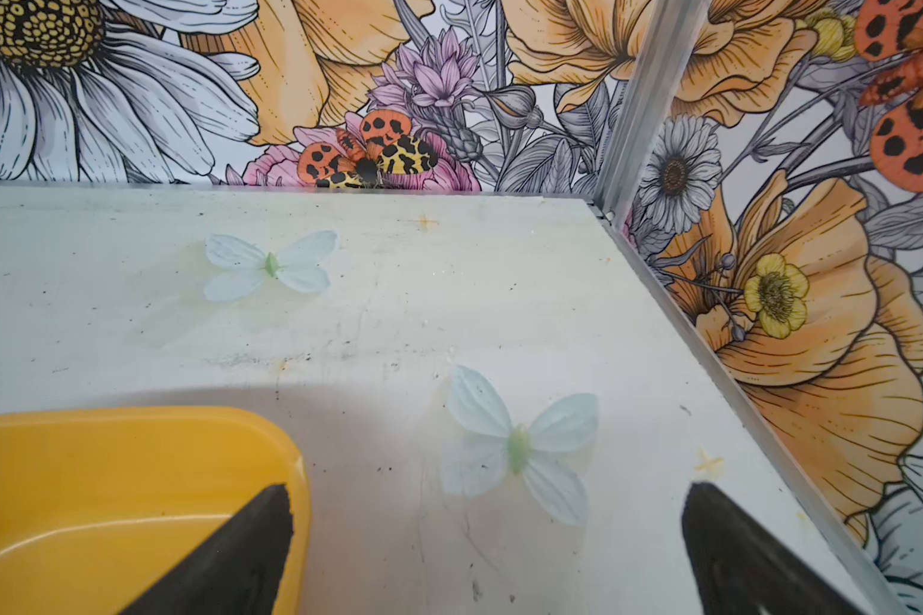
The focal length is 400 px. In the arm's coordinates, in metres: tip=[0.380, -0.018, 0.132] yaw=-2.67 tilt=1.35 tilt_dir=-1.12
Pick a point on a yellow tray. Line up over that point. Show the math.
Yellow tray: pixel (71, 501)
Where the gripper would land: below the image
Gap right in the image ~ -0.167 m
Gap up in the image ~ 0.037 m
Image right, in the arm's axes = (cos(yaw), sin(yaw)) = (cos(-2.67), sin(-2.67)) = (-0.891, -0.454)
Image up, in the arm's axes = (-sin(yaw), cos(yaw)) = (0.454, -0.891)
Move = gap right * image right + gap up * image up = -0.167 * (-0.891, -0.454) + 0.037 * (0.454, -0.891) = (0.166, 0.043) m
Goal = tip + move = (0.380, -0.018) + (0.166, 0.043) = (0.546, 0.025) m
Distance to move = sqrt(0.166**2 + 0.043**2) = 0.171 m
Lined up to begin with (within 0.02 m)? 0.171 >= 0.02, so no
